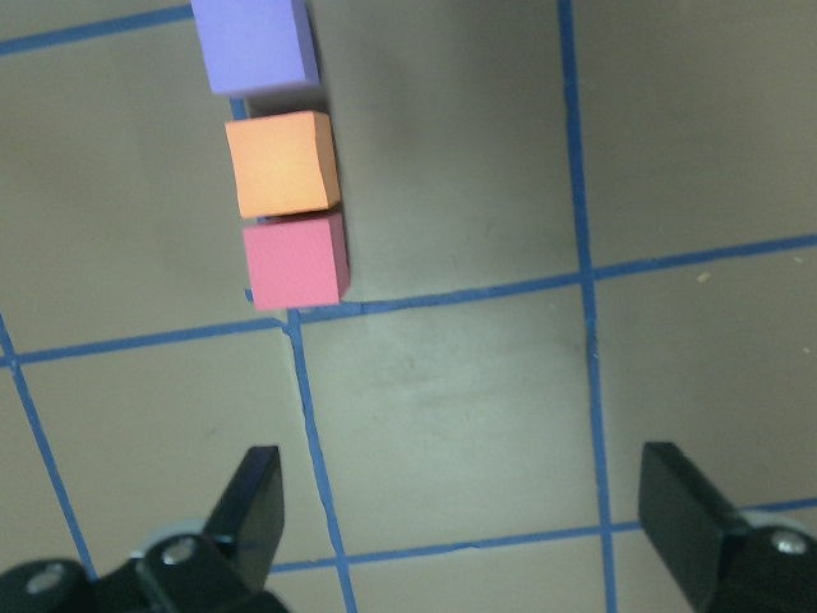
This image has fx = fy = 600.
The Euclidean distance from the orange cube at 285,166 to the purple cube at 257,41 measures 7.5 centimeters.
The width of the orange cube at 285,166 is 7.0 centimeters.
